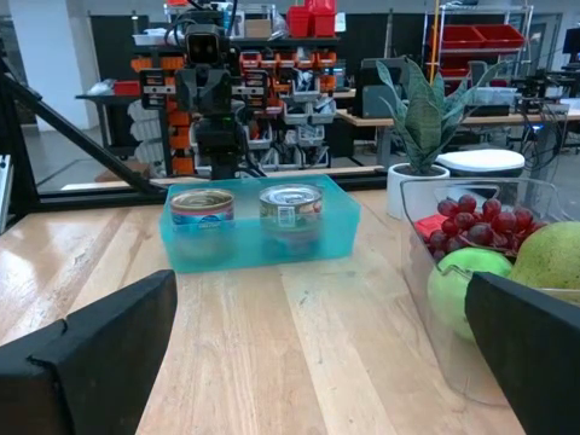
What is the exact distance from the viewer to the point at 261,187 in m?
0.640

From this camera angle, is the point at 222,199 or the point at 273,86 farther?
the point at 273,86

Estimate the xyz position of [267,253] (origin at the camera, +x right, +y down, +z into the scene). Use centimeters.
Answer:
(-2.8, 4.5, 49.1)

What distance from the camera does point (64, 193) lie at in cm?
73.7

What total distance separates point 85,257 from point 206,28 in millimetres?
358

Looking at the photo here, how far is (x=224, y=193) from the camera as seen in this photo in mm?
512

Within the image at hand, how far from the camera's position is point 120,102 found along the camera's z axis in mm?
3254

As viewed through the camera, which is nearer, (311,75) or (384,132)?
(311,75)

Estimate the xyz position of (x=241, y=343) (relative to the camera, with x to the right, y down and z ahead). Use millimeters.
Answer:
(-45, 115, 355)

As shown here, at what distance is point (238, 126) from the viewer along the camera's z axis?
27.35 inches

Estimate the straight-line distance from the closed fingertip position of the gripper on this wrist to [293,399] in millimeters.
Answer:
219

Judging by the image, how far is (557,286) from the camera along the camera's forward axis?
0.838ft

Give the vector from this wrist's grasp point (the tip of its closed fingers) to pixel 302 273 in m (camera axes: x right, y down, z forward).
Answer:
(0.007, 0.049, 0.362)

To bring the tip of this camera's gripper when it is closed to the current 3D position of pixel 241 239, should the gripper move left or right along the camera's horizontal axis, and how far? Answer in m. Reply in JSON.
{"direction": "left", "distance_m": 0.068}

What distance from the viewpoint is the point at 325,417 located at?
0.278 meters

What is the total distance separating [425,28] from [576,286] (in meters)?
4.508

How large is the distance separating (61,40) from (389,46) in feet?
11.628

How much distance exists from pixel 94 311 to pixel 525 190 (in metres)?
0.503

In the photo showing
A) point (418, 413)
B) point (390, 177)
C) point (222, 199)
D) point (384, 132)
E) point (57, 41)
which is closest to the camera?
point (418, 413)

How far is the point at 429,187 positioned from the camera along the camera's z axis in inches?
20.63

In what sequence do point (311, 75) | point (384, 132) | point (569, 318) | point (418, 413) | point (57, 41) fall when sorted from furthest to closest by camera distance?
1. point (57, 41)
2. point (384, 132)
3. point (311, 75)
4. point (418, 413)
5. point (569, 318)

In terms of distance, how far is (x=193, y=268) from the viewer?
1.566 ft

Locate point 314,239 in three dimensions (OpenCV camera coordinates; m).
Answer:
(0.031, 0.028, 0.497)

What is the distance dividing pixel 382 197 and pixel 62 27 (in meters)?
4.745

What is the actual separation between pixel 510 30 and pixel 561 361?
5341 millimetres

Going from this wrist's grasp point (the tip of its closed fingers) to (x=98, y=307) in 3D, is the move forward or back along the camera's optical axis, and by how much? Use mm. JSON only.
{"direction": "back", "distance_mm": 30}
